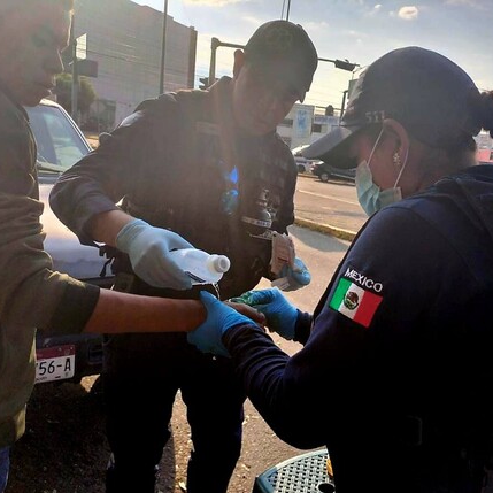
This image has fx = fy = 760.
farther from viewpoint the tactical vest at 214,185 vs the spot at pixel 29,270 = the tactical vest at 214,185
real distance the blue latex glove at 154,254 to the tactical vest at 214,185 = 0.27 metres
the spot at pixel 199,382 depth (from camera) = 1.59 metres
